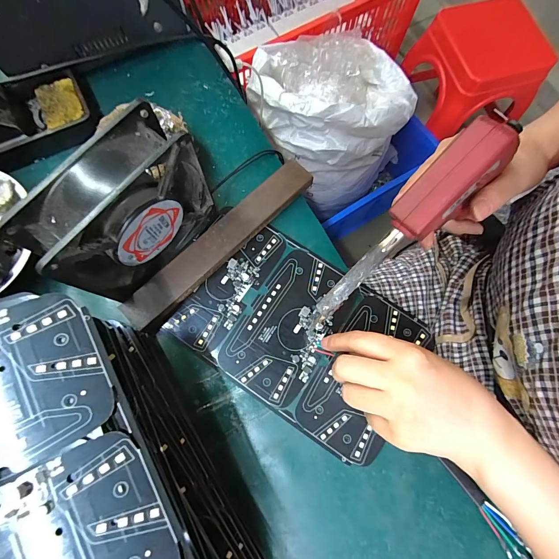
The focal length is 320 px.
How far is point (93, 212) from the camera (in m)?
0.213
